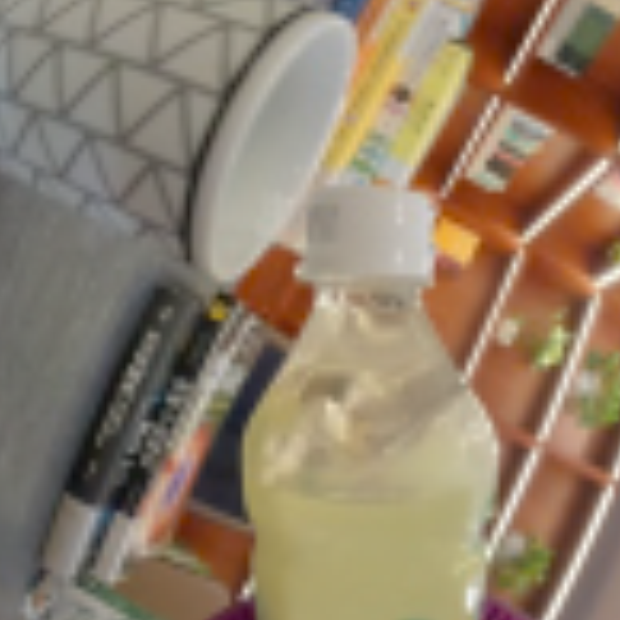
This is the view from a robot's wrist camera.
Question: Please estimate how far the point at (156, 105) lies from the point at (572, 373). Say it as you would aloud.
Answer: Two hundred fifty-one centimetres

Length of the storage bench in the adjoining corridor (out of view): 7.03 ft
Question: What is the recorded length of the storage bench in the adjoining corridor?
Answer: The recorded length of the storage bench is 7.03 ft.

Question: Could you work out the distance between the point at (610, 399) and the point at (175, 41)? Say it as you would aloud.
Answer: Two hundred fifty-six centimetres

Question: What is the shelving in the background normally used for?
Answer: Storing and displaying items.

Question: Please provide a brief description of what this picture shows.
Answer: The picture shows a tilted, blurry view of a clear bottle with a white cap and pale yellow liquid inside, in front of books, a round white object and wooden shelving with green plants.

